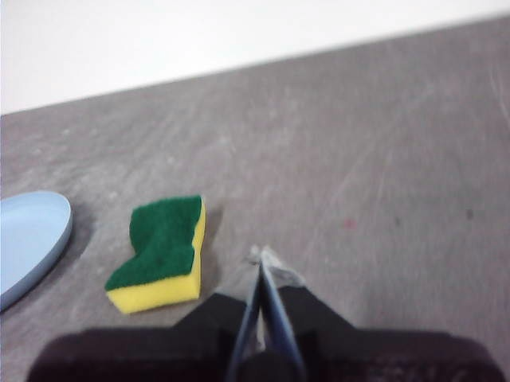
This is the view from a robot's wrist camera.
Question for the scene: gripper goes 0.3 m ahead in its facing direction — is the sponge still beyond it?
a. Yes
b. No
b.
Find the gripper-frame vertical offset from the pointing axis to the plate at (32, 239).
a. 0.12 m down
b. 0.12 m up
a.
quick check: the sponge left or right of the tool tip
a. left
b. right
a.
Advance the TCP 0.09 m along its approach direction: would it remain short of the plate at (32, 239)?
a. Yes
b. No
a.
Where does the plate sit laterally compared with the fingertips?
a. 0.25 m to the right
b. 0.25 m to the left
b.
